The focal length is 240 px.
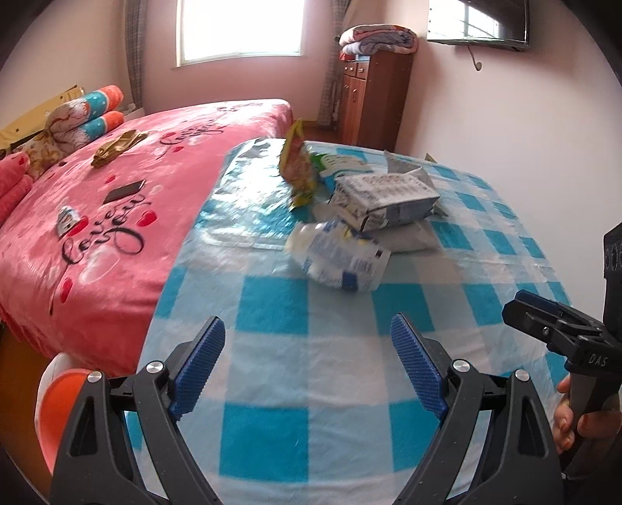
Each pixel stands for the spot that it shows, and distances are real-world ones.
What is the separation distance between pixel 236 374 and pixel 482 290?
265mm

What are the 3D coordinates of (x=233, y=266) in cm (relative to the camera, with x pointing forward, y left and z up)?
(21.3, 6.9, -1.1)

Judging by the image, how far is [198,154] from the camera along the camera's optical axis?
0.631 metres

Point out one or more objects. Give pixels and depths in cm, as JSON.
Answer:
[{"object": "grey-white printed bag", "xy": [385, 198], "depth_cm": 21.4}, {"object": "phone", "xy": [124, 191], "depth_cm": 51.0}, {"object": "pale flat pouch", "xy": [408, 237], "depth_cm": 23.7}, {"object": "white-green pack", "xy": [342, 165], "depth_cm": 27.0}, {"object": "pink bed", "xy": [117, 218], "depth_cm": 42.1}, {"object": "yellow-green snack packet", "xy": [297, 167], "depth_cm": 24.5}]

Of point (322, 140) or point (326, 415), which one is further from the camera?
point (322, 140)

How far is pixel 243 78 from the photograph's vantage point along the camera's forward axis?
78.74 inches

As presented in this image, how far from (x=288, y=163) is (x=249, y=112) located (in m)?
1.079

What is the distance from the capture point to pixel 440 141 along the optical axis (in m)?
1.007

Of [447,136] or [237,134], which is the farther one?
[447,136]

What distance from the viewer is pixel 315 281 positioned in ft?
0.695

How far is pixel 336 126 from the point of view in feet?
7.450

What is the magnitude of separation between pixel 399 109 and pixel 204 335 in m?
1.790

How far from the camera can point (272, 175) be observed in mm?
340

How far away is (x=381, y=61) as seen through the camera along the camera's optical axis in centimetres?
111.0

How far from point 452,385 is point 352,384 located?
10.2 cm

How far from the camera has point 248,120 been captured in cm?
90.2

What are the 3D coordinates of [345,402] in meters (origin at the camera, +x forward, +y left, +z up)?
(0.139, -0.026, -0.102)

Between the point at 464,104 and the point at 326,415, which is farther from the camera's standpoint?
the point at 464,104
